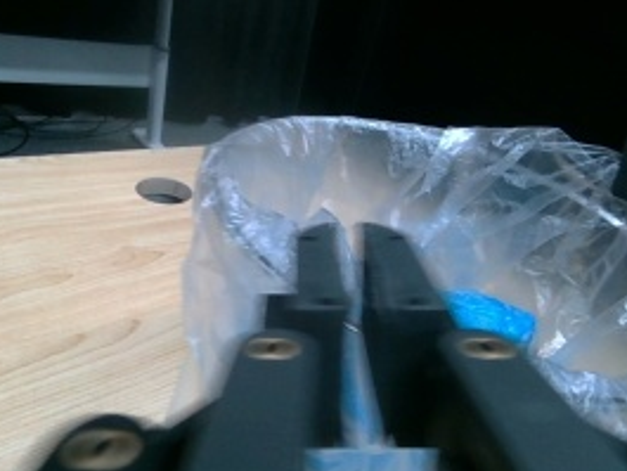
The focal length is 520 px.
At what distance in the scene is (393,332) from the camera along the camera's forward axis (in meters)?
0.081

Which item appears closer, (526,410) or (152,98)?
(526,410)

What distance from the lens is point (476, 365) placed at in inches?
2.67

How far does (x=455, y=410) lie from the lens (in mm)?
68

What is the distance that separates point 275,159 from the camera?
0.637 ft

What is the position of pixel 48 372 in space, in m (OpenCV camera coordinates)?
(-0.140, 0.073, 0.265)

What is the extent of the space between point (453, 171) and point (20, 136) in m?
1.896

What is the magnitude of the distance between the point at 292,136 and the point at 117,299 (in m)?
0.189

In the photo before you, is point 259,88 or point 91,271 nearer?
point 91,271

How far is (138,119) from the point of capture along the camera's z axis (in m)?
2.113

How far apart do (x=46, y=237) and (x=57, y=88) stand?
1.820 metres

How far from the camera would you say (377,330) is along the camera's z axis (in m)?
0.084

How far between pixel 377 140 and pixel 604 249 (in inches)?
3.83

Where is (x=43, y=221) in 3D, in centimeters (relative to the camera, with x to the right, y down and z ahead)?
(-20.1, -1.1, 37.4)

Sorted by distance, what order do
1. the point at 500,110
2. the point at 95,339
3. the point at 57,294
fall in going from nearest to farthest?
1. the point at 95,339
2. the point at 57,294
3. the point at 500,110

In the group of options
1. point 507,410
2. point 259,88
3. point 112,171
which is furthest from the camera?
point 259,88

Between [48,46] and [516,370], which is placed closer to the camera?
[516,370]

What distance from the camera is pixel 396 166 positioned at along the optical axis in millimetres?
218

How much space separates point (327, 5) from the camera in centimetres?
139.7

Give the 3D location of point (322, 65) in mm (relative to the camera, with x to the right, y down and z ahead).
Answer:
(25, -487, 1473)

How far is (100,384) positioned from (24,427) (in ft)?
0.134

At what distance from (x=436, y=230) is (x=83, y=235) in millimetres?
269

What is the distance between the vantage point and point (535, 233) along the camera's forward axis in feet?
0.694
